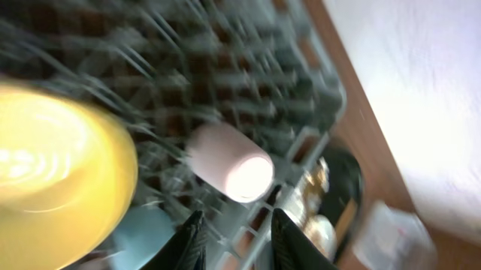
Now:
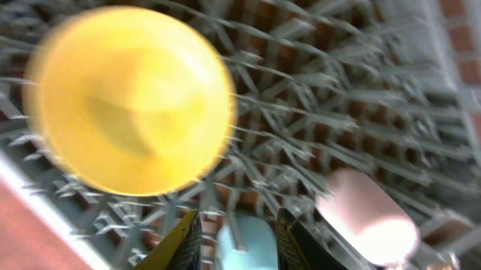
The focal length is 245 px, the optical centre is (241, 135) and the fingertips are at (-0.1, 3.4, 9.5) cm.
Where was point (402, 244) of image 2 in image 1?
[264, 176]
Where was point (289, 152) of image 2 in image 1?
[145, 128]
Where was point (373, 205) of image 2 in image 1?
[231, 153]
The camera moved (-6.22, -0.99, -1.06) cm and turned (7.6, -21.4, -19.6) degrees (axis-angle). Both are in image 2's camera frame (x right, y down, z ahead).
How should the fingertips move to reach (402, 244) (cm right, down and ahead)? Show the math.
In image 1: (264, 176)
Lens distortion: small
Without the rotation = (264, 176) rotated by (-7.6, 21.4, 19.6) degrees = (341, 239)
Disparity in x = 341 - 402 = -61 px
Pixels from centre = 341 - 241 = 100 px
Depth = (focal length · move right - pixels from centre · move ahead) / disparity = (245 · (-6.22) - 100 · (-1.06)) / (-61) = (-1523.9 - (-106)) / (-61) = -1417.9 / (-61) = 23.2 cm
Right of the camera ≈ 15.5 cm
Down from the camera ≈ 10.4 cm
From the fingertips = (right, down, depth) - fingertips = (15.5, 10.4, 23.2) - (-0.1, 3.4, 9.5) = (15.6, 7.0, 13.7) cm
If I closed now, would that point be between the fingertips? no
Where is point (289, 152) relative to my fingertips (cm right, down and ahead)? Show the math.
In image 1: (145, 128)
Lens distortion: small
Without the rotation = (145, 128) rotated by (-7.6, 21.4, 19.6) degrees = (241, 145)
Disparity in x = 241 - 289 = -48 px
Pixels from centre = 241 - 241 = 0 px
Depth = (focal length · move right - pixels from centre · move ahead) / disparity = (245 · (-6.22) - 0 · (-1.06)) / (-48) = (-1523.9 - 0) / (-48) = -1523.9 / (-48) = 31.7 cm
Right of the camera = (x - centre x) · depth / focal length = (289 - 241) · 31.7 / 245 = 6.2 cm
Down from the camera = (y - centre y) · depth / focal length = (152 - 135) · 31.7 / 245 = 2.2 cm
From the fingertips = (right, down, depth) - fingertips = (6.2, 2.2, 31.7) - (-0.1, 3.4, 9.5) = (6.3, -1.2, 22.2) cm
If I closed now, would that point be between the fingertips? no
